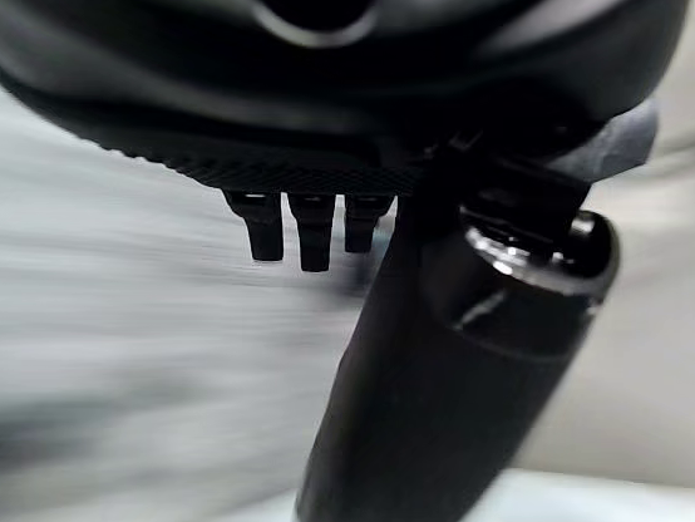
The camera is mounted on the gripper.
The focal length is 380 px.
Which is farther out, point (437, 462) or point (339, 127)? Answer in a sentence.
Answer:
Of point (437, 462) and point (339, 127), the one with the larger depth is point (437, 462).
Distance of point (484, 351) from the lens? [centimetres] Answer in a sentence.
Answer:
Point (484, 351) sits 7.8 cm from the camera.
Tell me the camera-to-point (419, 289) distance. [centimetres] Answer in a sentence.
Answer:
The range from the camera to point (419, 289) is 8.0 cm.
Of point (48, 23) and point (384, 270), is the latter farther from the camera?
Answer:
yes
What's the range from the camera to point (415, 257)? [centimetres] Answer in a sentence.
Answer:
Looking through the camera, point (415, 257) is about 8.0 cm away.
